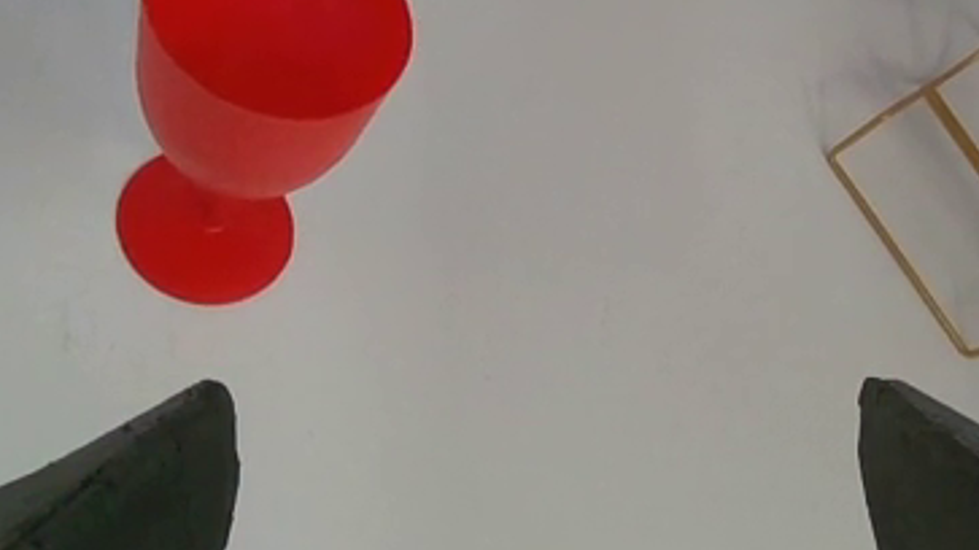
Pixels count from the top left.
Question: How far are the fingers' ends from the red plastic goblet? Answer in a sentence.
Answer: The fingertips are 9.8 in from the red plastic goblet.

